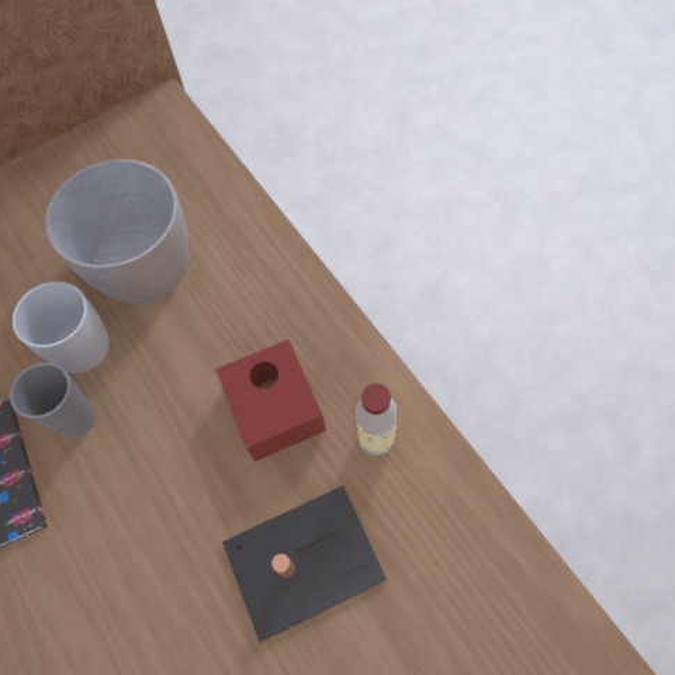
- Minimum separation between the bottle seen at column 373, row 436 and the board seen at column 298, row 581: 4.9 cm
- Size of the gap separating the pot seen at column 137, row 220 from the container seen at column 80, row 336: 1.8 cm
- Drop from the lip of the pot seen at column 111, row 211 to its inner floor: 11.1 cm
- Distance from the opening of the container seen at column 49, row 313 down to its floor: 9.0 cm
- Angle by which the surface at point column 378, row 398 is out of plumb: 89 deg
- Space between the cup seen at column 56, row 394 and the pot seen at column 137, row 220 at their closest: 11.8 cm
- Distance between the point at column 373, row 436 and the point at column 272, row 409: 12.2 cm
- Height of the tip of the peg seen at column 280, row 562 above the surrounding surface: 5.3 cm
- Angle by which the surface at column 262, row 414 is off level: 0 deg
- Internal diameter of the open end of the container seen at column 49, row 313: 8.1 cm
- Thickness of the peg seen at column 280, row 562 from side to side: 1.8 cm
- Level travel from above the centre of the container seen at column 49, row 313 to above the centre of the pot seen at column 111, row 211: 14.1 cm
